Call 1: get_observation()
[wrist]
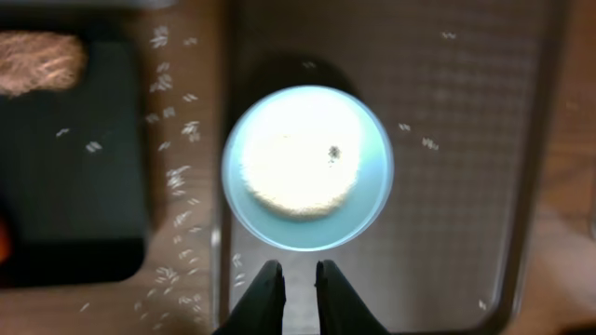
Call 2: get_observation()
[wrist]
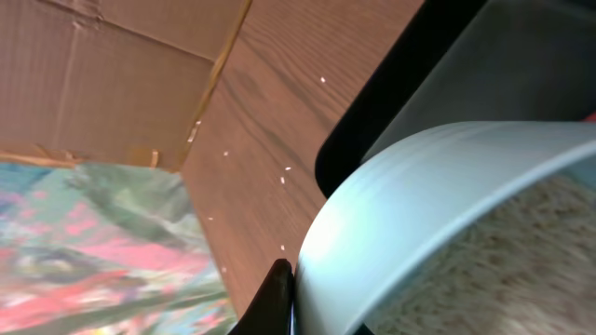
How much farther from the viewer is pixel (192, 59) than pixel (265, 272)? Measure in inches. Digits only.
3.9
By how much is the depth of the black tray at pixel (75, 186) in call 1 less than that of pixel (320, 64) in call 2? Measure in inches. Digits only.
2.5
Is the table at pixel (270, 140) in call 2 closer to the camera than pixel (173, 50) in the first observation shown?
no
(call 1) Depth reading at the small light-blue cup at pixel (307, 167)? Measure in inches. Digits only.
9.9
